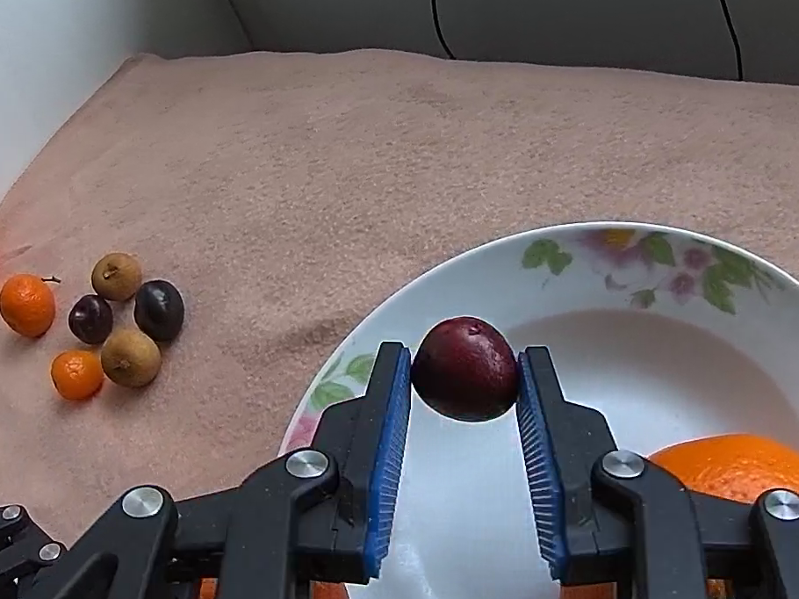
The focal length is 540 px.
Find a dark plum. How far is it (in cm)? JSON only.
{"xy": [464, 370], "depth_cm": 11.2}
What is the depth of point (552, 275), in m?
0.169
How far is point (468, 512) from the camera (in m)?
0.146
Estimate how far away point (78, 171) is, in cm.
33.6
